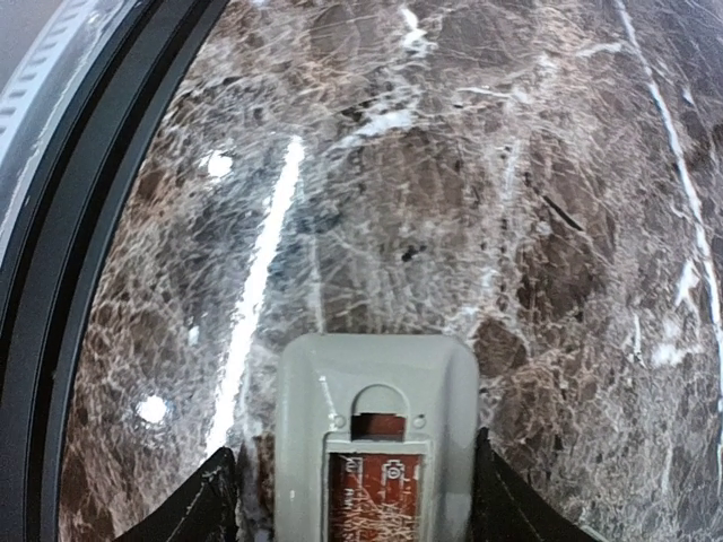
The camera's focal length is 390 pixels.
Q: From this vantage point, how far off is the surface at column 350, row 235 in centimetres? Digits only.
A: 11.2
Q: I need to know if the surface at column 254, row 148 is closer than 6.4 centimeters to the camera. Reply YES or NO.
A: NO
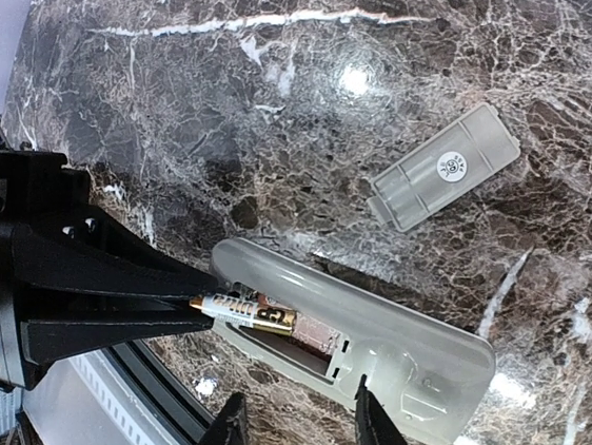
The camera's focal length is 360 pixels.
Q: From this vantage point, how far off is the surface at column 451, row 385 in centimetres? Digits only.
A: 10.8
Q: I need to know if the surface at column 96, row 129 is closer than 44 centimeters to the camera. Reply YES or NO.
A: YES
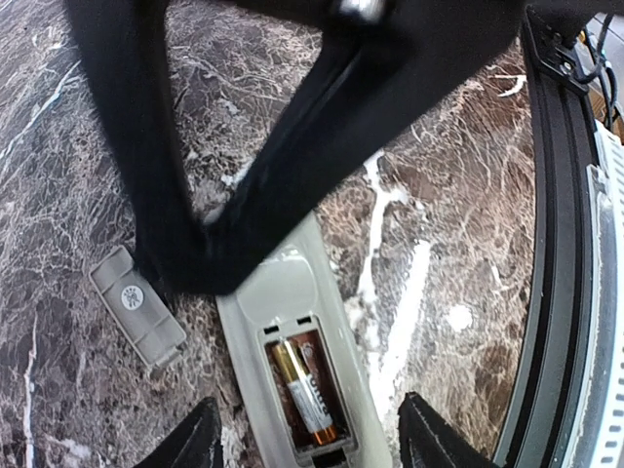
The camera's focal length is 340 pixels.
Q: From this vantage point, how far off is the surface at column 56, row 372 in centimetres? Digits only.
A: 12.2
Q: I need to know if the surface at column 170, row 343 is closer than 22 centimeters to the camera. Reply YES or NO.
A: YES
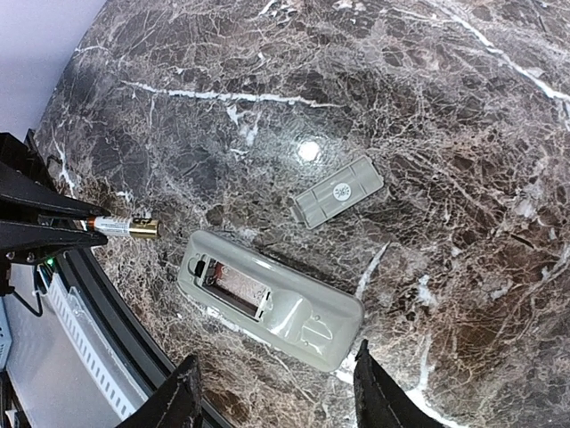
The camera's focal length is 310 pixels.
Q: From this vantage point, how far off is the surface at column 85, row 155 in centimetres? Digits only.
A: 33.3
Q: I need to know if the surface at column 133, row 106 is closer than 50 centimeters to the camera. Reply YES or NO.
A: YES
